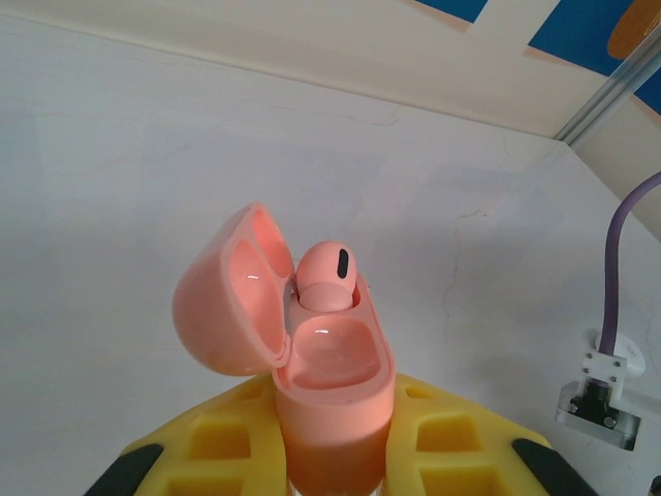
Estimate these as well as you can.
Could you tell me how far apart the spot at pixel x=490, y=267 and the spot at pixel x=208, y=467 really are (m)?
Roughly 0.422 metres in a straight line.
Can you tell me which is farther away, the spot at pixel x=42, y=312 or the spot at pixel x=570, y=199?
The spot at pixel x=570, y=199 is the farther one.
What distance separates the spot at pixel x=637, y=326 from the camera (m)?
Somewhere near 0.481 metres.
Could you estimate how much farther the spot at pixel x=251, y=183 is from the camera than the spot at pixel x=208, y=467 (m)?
Looks like 0.310 metres.
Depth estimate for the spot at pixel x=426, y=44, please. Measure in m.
Looks like 0.583 metres.
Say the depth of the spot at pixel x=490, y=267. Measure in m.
It's roughly 0.436 metres from the lens.
